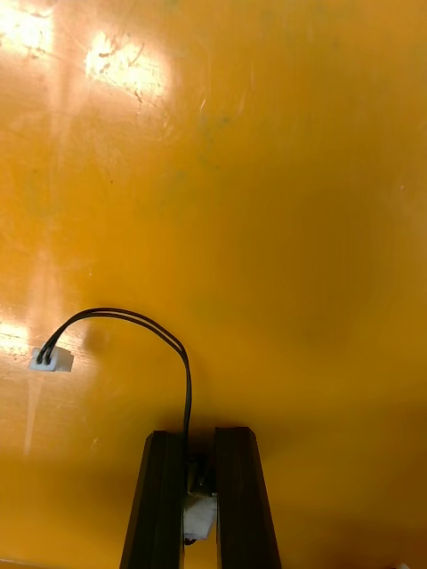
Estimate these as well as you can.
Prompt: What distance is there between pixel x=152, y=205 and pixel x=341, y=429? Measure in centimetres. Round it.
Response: Best guess: 8 cm.

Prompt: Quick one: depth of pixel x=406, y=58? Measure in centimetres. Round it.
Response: Depth: 6 cm.

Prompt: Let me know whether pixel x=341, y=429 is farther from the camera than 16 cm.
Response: No.

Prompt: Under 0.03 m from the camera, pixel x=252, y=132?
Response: No.

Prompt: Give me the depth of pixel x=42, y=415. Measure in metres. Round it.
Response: Pixel x=42, y=415 sits about 0.10 m away.

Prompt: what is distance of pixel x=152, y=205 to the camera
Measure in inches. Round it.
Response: The depth is 3 in.

